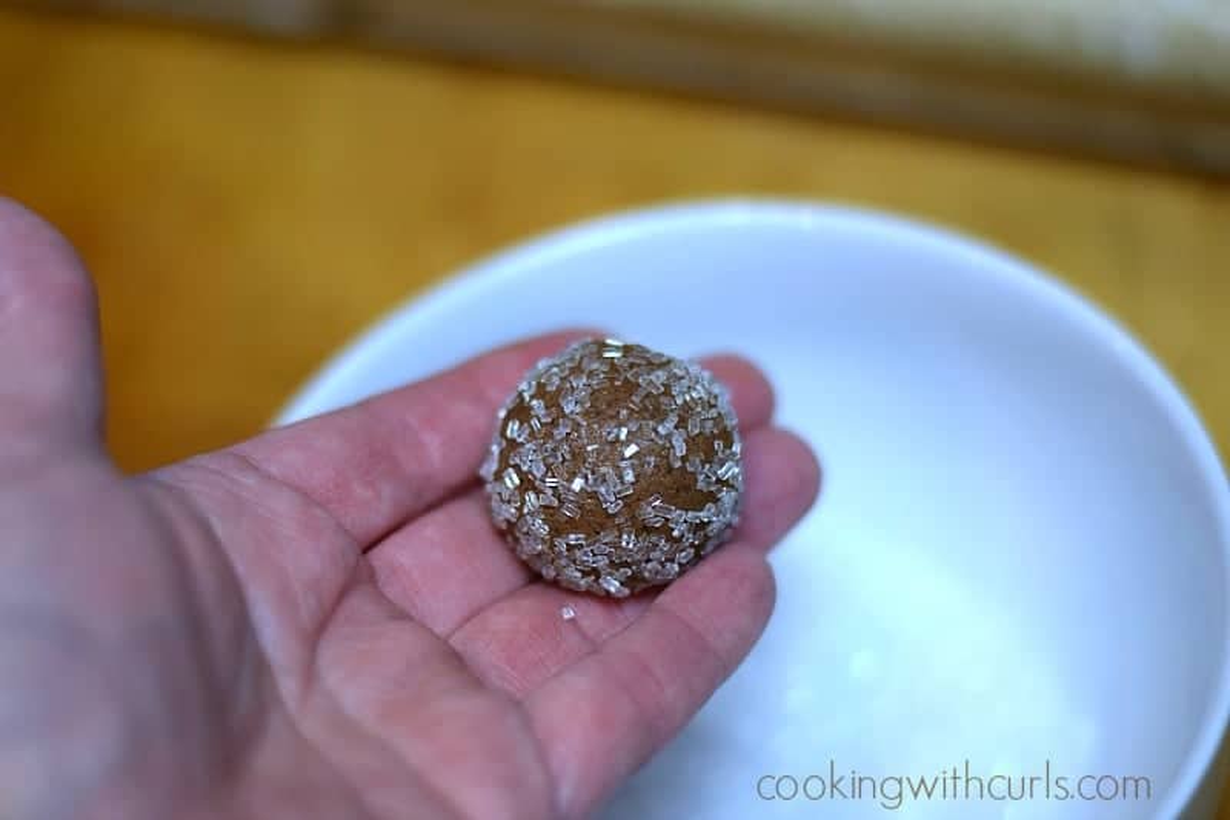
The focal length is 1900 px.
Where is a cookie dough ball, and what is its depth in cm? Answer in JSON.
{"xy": [614, 468], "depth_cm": 24.2}
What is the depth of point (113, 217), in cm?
33.9
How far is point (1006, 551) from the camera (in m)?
0.278
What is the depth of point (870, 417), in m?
0.295
